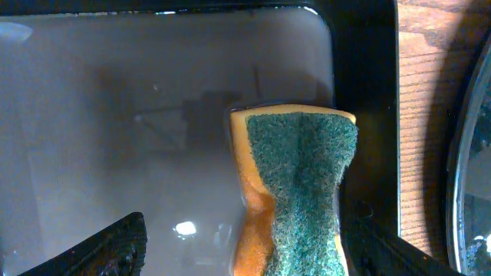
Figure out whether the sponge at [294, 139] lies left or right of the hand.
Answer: Right
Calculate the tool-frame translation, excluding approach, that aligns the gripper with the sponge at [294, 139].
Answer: Right: 2.1 cm / up: 2.6 cm
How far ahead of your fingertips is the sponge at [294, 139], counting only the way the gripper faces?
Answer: 2.4 cm
